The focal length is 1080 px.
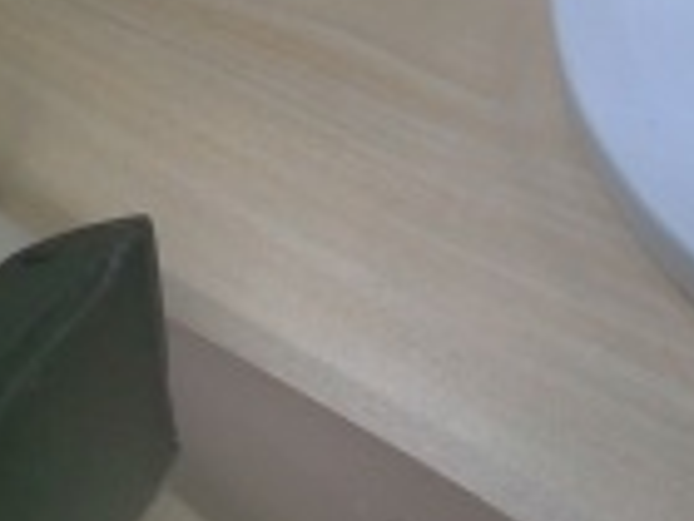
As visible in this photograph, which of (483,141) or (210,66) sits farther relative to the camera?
(210,66)

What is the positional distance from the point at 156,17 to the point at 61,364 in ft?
0.58

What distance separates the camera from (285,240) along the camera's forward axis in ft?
0.65

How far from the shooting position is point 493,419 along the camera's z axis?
0.16m

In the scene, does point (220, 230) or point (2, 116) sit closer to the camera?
point (220, 230)

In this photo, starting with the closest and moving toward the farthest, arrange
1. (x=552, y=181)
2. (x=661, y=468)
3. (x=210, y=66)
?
(x=661, y=468) < (x=552, y=181) < (x=210, y=66)

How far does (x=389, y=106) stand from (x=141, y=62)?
0.06 m

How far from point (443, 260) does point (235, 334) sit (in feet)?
0.12

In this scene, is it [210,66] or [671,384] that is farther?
[210,66]

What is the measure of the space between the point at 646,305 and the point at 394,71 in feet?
0.25

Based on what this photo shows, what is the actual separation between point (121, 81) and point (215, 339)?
73 millimetres

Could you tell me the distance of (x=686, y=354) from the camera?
159mm

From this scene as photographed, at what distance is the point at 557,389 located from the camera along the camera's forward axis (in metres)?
0.16

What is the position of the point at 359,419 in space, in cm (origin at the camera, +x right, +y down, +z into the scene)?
(0.3, 2.5, 17.2)

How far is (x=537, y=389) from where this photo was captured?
165 mm

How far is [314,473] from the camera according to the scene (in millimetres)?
164

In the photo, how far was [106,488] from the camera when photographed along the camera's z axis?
88mm

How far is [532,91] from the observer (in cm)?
19.9

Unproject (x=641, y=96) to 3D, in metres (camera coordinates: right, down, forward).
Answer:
(0.050, -0.028, 0.176)

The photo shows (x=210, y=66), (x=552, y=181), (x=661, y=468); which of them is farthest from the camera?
(x=210, y=66)

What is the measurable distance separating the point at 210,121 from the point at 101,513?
0.463 feet

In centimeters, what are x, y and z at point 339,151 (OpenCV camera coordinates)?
(-0.1, -2.1, 20.5)

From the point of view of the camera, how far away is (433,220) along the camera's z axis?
0.619 feet
